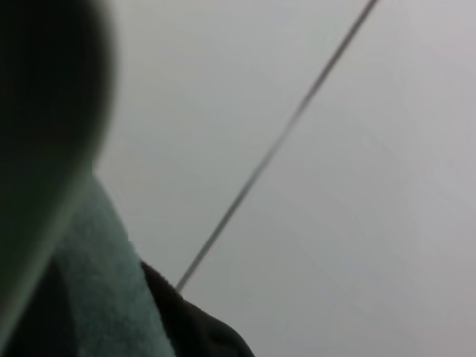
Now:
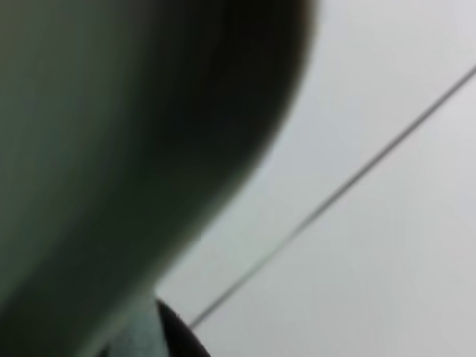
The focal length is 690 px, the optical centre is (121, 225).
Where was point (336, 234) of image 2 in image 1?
[334, 109]
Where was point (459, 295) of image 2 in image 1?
[472, 135]
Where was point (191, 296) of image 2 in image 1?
[205, 210]
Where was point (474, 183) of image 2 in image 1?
[462, 19]
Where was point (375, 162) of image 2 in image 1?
[356, 25]
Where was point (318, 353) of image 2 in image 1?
[343, 230]
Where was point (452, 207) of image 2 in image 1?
[445, 49]
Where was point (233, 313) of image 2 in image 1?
[250, 215]
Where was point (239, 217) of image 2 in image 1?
[232, 120]
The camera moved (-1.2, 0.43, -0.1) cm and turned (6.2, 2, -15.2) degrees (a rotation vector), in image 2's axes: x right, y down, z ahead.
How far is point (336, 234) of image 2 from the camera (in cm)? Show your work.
Same point in image 1: (334, 109)
Lens distortion: small
With the camera's turn undone = (334, 109) rotated by (-6.2, -2, 15.2) degrees = (319, 240)
Disparity in x = 319 − 336 = -17 px
Pixels from centre = 319 − 121 = 198 px
Depth = (focal length × move right − pixels from centre × move ahead) ÷ disparity = (690 × (-1.2) − 198 × (-0.1)) ÷ (-17) = (-828 − (-19.8)) ÷ (-17) = -808.2 ÷ (-17) = 47.5 cm
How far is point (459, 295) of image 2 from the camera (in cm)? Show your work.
Same point in image 1: (472, 135)
Lens distortion: small
With the camera's turn undone = (472, 135) rotated by (-6.2, -2, 15.2) degrees = (443, 300)
Disparity in x = 443 − 459 = -16 px
Pixels from centre = 443 − 121 = 322 px
Depth = (focal length × move right − pixels from centre × move ahead) ÷ disparity = (690 × (-1.2) − 322 × (-0.1)) ÷ (-16) = (-828 − (-32.2)) ÷ (-16) = -795.8 ÷ (-16) = 49.7 cm
